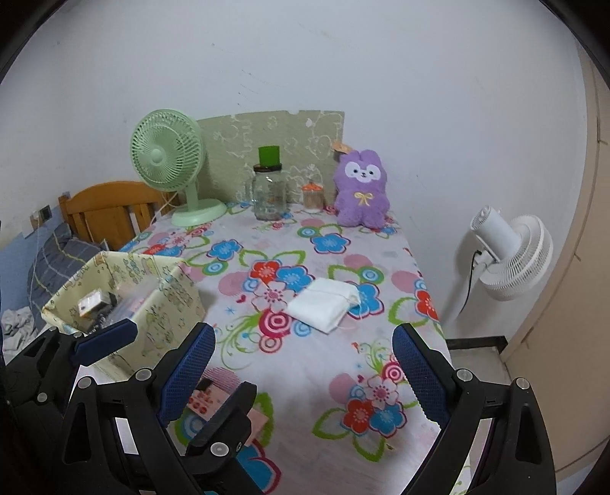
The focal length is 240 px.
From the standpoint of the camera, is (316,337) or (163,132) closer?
(316,337)

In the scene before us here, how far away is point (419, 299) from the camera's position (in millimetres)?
342

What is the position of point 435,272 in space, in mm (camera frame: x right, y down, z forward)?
(483, 40, 764)

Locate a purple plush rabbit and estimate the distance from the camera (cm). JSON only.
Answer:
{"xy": [361, 189], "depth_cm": 53.1}

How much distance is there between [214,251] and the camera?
1.539 ft

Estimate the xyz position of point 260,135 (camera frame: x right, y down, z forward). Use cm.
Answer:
(-12.2, -36.4, 60.3)

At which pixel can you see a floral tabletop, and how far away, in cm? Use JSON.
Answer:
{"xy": [305, 366], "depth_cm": 25.3}

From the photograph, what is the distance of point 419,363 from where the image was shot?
0.081m

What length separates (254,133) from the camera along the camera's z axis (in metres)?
0.601

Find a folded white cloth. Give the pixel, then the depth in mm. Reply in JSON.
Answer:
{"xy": [324, 303], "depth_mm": 304}

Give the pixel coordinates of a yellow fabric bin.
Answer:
(126, 289)

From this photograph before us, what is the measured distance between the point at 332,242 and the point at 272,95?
1.480ft

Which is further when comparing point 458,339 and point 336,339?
point 458,339

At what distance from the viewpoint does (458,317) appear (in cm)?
89.3

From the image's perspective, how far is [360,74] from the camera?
0.468 meters

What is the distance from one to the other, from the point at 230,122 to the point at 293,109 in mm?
194

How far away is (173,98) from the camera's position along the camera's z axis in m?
0.539

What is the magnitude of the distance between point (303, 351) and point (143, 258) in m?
0.247

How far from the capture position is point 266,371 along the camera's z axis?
24.5 cm

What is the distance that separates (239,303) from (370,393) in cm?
22.3

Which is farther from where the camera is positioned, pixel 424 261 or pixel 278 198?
pixel 424 261
